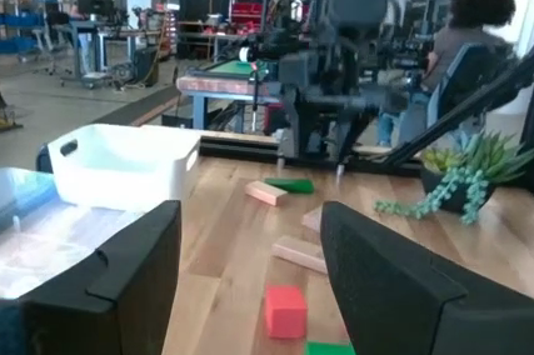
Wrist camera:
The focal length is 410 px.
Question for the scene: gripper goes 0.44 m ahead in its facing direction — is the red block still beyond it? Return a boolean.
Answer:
false
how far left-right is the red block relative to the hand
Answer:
right: 0.044 m
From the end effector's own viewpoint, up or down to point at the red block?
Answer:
down
